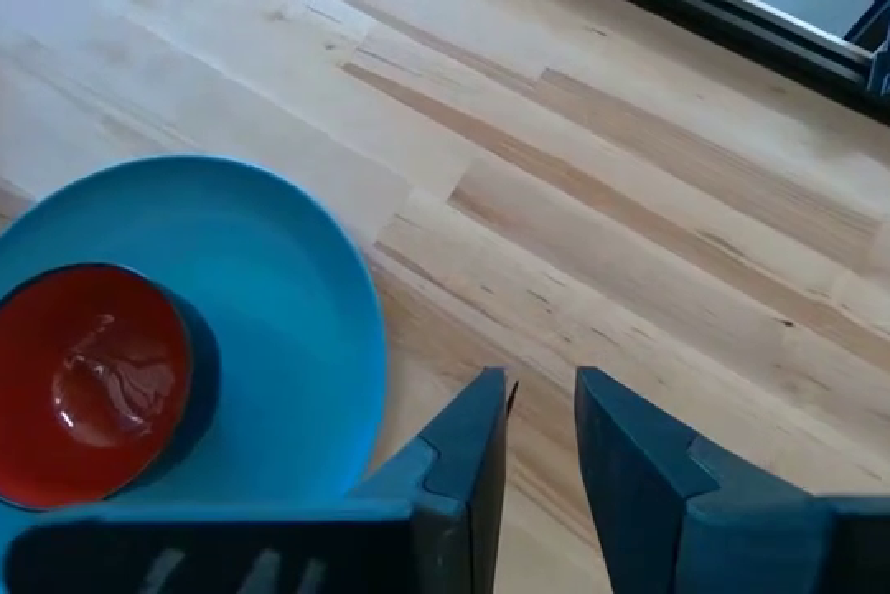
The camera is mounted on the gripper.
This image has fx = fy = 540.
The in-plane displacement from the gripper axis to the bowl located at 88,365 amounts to 24 centimeters to the left and 8 centimeters down.
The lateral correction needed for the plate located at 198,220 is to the left.
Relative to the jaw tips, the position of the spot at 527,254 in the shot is higher.
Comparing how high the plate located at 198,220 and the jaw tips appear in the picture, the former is higher.
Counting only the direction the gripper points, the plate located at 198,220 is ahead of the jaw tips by 24 centimeters.
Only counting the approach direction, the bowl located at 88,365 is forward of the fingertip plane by 17 centimeters.
